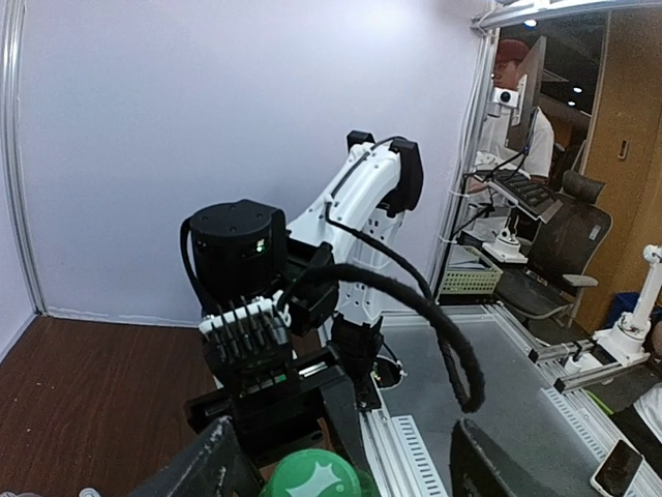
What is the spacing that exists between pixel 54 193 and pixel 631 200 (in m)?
3.029

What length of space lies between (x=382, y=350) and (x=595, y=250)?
5.300 ft

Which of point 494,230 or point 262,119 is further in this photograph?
point 494,230

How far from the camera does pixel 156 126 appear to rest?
58.6cm

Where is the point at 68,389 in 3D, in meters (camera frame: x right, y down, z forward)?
(-0.492, 0.238, 0.469)

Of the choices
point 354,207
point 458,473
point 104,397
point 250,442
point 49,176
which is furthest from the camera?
point 49,176

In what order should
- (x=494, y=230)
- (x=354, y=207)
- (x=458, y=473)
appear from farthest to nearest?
(x=494, y=230) > (x=354, y=207) > (x=458, y=473)

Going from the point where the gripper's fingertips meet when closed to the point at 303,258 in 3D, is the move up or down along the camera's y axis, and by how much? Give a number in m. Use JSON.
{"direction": "up", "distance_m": 0.053}

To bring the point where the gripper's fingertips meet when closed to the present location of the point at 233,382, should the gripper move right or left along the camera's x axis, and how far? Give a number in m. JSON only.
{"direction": "left", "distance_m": 0.052}

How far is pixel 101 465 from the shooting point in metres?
0.367

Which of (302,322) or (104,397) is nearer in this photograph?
(302,322)

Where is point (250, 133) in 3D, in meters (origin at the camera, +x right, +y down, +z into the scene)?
(-0.173, -0.243, 0.631)

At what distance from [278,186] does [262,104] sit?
170mm

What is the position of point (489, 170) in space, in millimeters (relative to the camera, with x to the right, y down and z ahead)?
(333, -196, 709)

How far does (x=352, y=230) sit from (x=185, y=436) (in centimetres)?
41.3

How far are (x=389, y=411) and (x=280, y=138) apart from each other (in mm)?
551

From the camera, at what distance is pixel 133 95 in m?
0.549

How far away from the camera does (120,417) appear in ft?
1.495

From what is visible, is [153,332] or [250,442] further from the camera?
[153,332]

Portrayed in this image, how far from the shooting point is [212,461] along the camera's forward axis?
0.244ft

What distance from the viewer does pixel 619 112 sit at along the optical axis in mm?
1870

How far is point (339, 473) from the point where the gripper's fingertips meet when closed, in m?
0.013

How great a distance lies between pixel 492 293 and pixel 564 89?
435.2 cm

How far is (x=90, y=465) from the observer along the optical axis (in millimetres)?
361

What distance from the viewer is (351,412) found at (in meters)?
0.177

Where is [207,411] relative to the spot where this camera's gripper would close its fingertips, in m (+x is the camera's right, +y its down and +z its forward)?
(-0.077, 0.035, 0.084)

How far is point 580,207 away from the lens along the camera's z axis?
5.769ft
